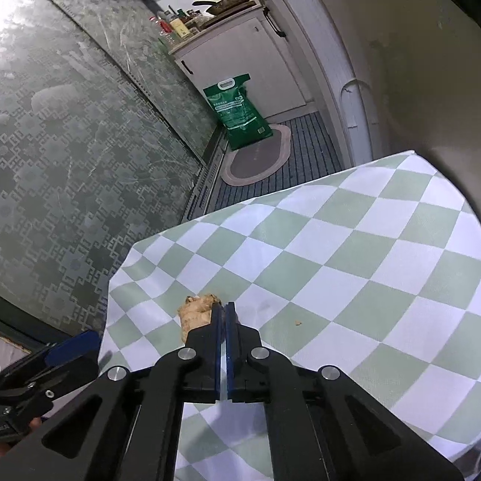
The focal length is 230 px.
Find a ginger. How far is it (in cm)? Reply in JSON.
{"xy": [195, 314], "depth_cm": 14.5}
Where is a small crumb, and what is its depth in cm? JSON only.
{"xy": [297, 323], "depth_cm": 11.9}
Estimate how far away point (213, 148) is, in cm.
122.3
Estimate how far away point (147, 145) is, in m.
0.773
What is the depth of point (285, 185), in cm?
87.9
